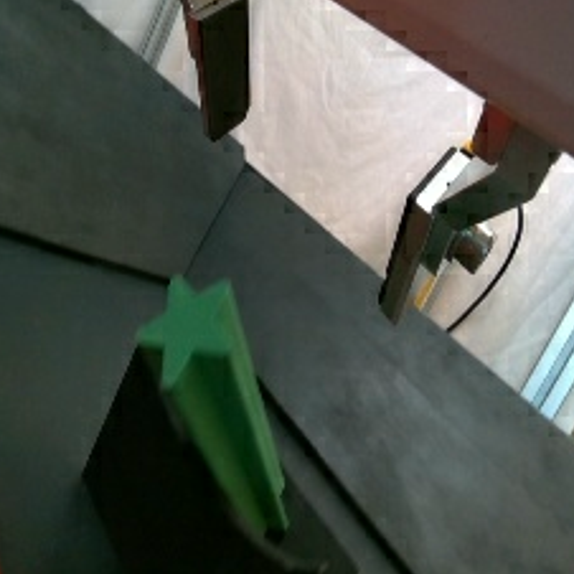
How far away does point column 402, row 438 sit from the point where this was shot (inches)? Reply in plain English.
The camera is 16 in from point column 402, row 438.
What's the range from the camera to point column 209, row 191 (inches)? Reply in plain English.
22 in or so.
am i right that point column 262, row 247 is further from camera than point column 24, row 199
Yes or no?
yes
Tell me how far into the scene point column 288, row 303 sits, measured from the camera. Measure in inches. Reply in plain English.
About 19 in.
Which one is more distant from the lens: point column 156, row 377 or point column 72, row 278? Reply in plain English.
That's point column 72, row 278.
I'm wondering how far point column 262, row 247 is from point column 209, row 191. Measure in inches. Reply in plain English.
4 in
